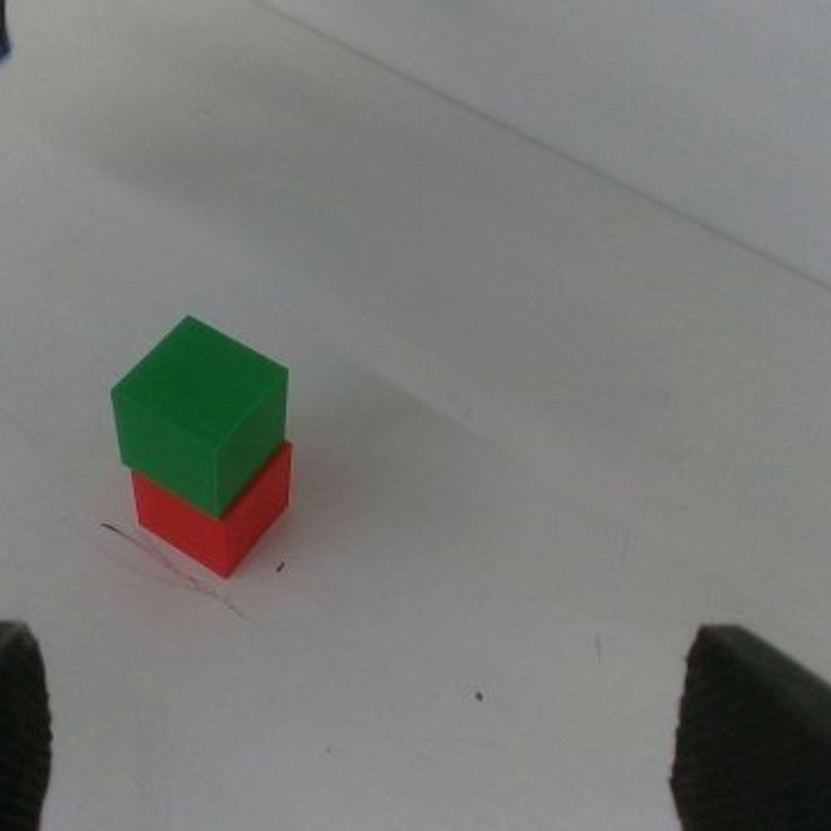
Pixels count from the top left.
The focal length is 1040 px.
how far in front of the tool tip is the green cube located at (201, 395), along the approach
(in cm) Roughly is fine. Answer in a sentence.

Along the gripper's pointing direction, the green cube located at (201, 395) lies ahead of the fingertips by 28 cm.

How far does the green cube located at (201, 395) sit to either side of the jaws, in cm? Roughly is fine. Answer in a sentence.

The lateral offset of the green cube located at (201, 395) from the gripper fingertips is 5 cm to the left.

